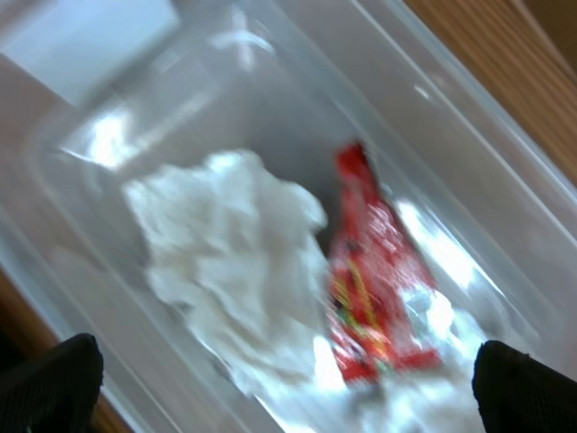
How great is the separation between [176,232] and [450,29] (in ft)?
0.753

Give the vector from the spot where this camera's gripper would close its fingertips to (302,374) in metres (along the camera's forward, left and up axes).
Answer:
(0.125, -0.008, -0.055)

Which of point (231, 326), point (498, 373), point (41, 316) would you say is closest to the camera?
point (498, 373)

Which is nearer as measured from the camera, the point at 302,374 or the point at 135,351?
the point at 302,374

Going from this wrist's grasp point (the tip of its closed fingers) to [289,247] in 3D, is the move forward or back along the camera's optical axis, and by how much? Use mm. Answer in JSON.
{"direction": "forward", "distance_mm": 124}

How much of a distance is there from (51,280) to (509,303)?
29.0 centimetres

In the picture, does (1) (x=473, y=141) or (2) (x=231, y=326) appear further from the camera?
(1) (x=473, y=141)

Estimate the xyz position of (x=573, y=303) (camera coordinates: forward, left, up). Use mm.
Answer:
(252, -187, -57)

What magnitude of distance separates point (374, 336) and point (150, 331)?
0.456ft

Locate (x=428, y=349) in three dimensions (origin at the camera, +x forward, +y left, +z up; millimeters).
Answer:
(221, -80, -76)

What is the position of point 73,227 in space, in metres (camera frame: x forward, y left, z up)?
(0.252, 0.139, -0.007)

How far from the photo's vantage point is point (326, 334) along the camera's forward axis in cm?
21.8

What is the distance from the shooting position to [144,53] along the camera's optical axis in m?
0.233

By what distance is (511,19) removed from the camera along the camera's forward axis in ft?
0.878

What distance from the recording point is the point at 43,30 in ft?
0.570

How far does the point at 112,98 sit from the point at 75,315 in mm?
140

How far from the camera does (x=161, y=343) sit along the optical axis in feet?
0.810

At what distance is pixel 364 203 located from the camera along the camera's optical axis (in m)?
0.213

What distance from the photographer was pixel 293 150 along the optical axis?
0.256 m

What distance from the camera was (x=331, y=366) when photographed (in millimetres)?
222

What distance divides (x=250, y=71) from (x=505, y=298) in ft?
0.720

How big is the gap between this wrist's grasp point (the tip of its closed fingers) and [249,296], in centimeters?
12.0

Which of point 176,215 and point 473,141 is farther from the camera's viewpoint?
point 473,141

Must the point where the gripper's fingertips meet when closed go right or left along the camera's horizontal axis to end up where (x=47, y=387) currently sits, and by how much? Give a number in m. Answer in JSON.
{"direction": "left", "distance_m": 0.046}

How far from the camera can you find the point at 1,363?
8.90 inches

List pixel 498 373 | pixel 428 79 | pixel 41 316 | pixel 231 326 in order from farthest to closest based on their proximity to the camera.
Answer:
1. pixel 428 79
2. pixel 41 316
3. pixel 231 326
4. pixel 498 373

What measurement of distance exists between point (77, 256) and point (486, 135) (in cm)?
28.2
